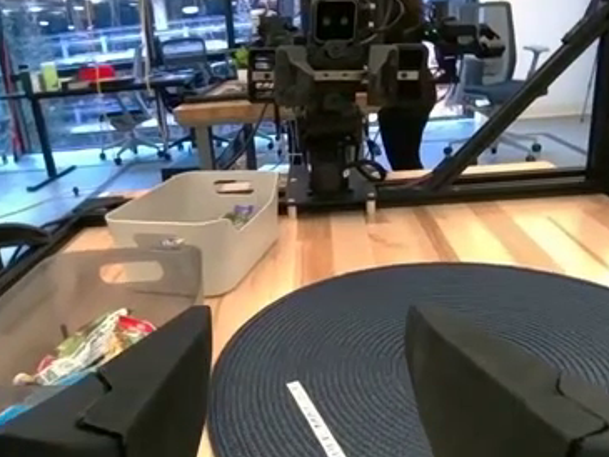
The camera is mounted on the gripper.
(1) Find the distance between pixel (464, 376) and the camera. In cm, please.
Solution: Close to 8.1 cm.
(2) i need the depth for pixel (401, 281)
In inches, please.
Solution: 21.4 in or so.
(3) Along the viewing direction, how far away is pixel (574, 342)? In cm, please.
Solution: That's 42.9 cm.
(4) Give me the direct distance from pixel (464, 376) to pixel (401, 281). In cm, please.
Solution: Around 47.0 cm, point to point.
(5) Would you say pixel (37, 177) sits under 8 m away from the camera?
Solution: Yes
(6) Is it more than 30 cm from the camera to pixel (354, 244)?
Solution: Yes
